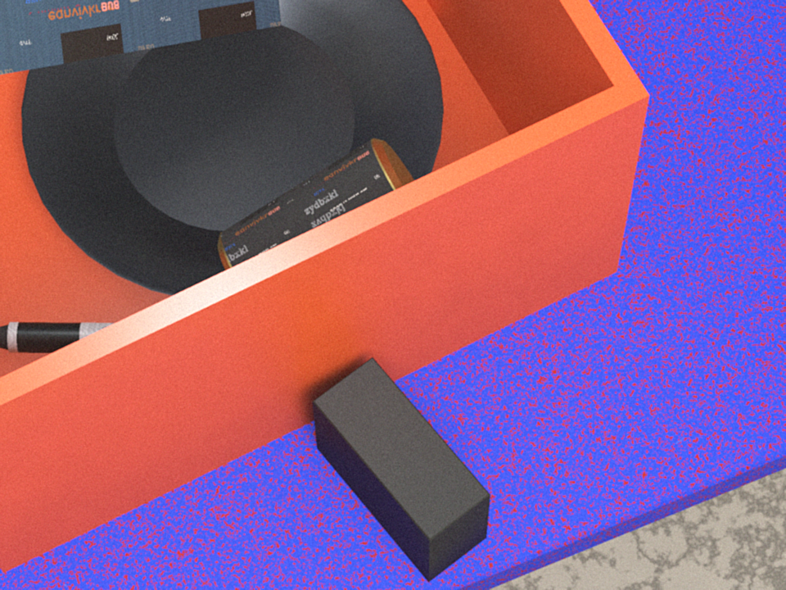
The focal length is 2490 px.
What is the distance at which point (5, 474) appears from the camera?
1.29 metres

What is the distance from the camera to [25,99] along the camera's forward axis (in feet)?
4.93

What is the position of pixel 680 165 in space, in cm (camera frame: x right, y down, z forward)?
(17.5, -7.8, 150.9)

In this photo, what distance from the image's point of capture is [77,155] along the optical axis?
149.8 cm

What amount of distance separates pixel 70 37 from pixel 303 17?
189mm

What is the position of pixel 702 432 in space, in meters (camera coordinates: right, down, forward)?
(0.179, 0.079, 1.439)

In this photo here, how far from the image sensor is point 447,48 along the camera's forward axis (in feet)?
5.05

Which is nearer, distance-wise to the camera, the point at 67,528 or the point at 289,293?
the point at 289,293

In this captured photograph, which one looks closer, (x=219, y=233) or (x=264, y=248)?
(x=264, y=248)

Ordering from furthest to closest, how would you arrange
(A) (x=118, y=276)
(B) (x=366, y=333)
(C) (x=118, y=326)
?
1. (A) (x=118, y=276)
2. (B) (x=366, y=333)
3. (C) (x=118, y=326)

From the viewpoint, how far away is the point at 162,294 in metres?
1.47

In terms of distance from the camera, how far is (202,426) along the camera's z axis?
1.37 metres

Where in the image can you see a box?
(401, 469)

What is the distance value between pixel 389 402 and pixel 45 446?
197 millimetres

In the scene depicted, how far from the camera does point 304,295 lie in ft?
4.20

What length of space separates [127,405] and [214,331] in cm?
6.6

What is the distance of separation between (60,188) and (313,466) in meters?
0.23

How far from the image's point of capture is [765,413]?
4.737 ft
